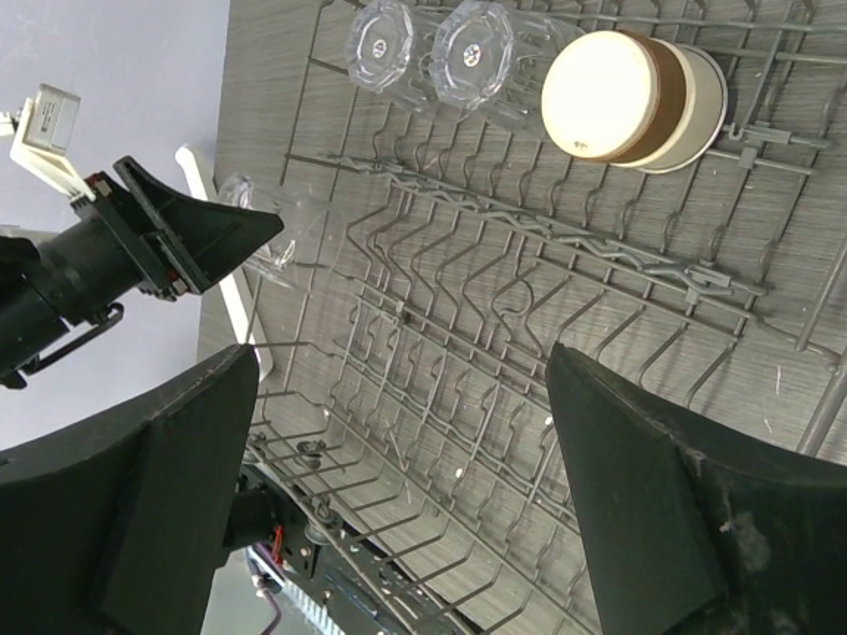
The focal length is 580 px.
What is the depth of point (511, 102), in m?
0.360
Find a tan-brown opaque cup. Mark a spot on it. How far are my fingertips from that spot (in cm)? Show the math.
Where the fingertips would meet: at (400, 357), depth ≈ 14.9 cm
Tan-brown opaque cup: at (631, 100), depth ≈ 28.6 cm
Forward = object depth − fingertip depth = 28.6 − 14.9 = 13.7 cm
Right of the fingertips ≈ 11.3 cm
Down from the fingertips ≈ -11.1 cm
Distance = √(forward² + right² + down²) = √(13.7² + 11.3² + (-11.1)²) = 20.9 cm
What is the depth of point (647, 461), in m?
0.089
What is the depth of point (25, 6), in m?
0.686
